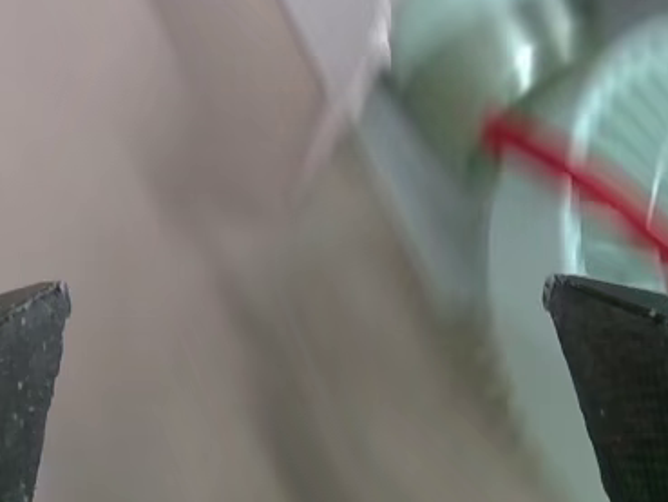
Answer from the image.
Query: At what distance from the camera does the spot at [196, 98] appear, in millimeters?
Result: 239 millimeters.
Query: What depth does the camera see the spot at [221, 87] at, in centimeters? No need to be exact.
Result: 25 centimeters.
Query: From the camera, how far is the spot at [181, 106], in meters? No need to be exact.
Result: 0.23 meters.
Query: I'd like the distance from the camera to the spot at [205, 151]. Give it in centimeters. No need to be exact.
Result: 23 centimeters.
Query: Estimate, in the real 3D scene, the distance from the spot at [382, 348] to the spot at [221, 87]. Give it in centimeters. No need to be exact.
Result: 10 centimeters.
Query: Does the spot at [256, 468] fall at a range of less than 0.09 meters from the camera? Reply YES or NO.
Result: NO.
